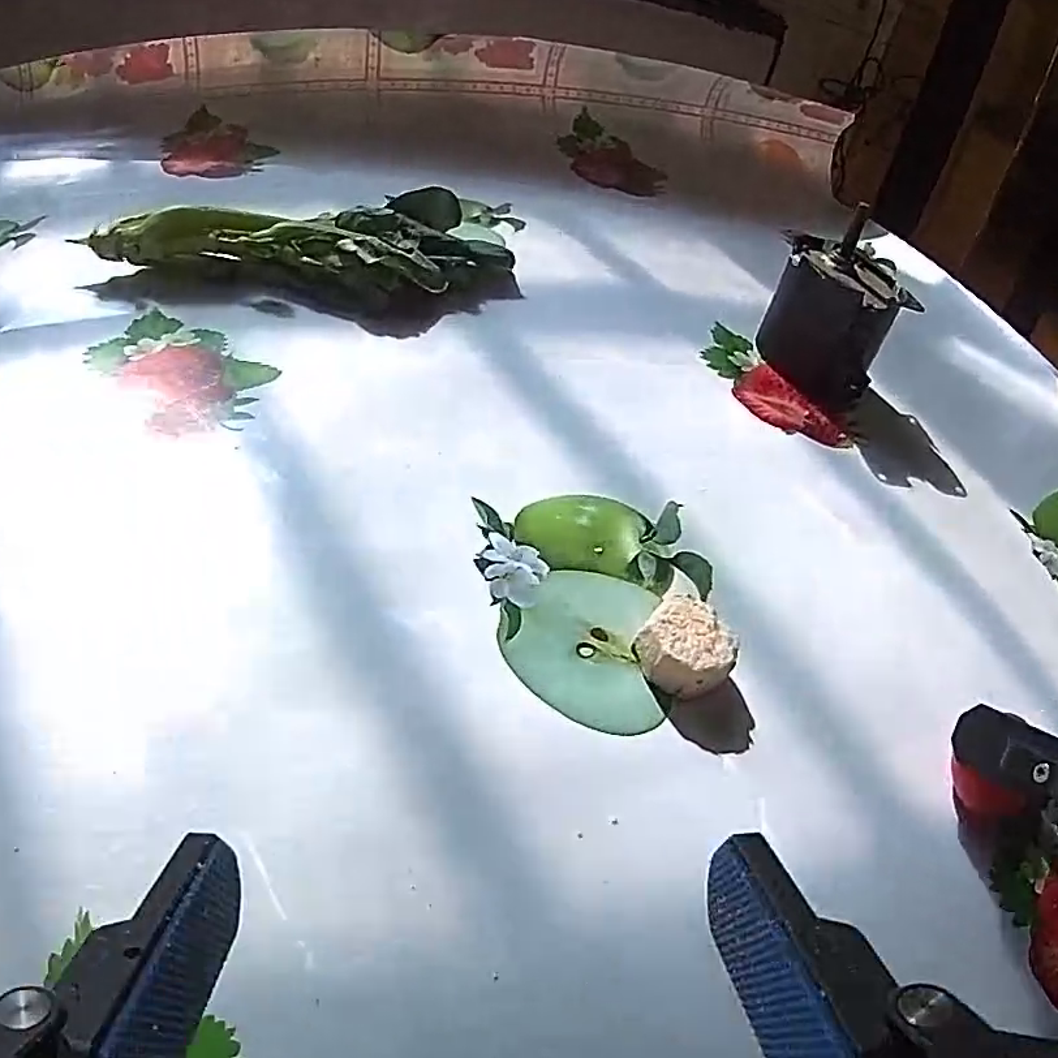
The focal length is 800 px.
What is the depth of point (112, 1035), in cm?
7.0
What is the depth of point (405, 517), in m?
0.242
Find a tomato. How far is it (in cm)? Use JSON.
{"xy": [979, 791], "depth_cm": 19.4}
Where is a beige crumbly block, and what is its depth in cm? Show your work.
Pixel: (686, 643)
Opposite edges: (653, 610), (716, 688)
Size in the image = √((716 - 653)² + (688 - 610)²) = 100 px
Real size ≈ 2.7 cm
Distance = focal length · real size / size in the image = 800 · 2.7 / 100 = 21.6 cm
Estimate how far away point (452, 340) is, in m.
0.309
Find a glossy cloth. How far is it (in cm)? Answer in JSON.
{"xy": [347, 665], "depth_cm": 20.5}
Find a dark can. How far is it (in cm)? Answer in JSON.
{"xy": [830, 312], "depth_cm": 31.0}
